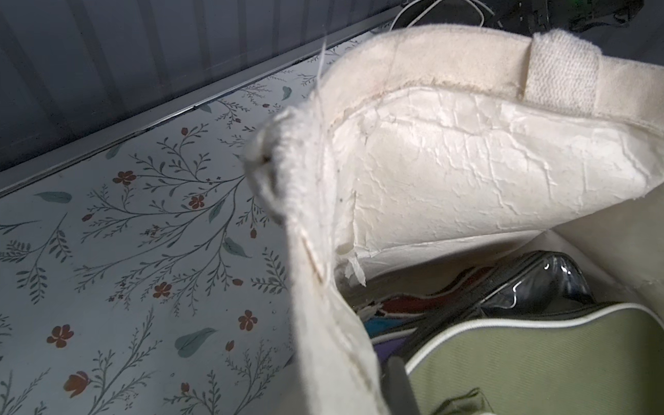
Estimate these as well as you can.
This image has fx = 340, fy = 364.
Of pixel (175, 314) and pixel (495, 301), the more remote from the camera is pixel (175, 314).
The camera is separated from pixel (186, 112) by 44.7 cm.
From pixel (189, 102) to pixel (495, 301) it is 41.7 cm.
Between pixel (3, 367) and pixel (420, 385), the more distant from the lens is pixel (3, 367).
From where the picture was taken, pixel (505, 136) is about 14.8 cm away.
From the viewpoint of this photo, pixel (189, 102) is 45.5 cm away.
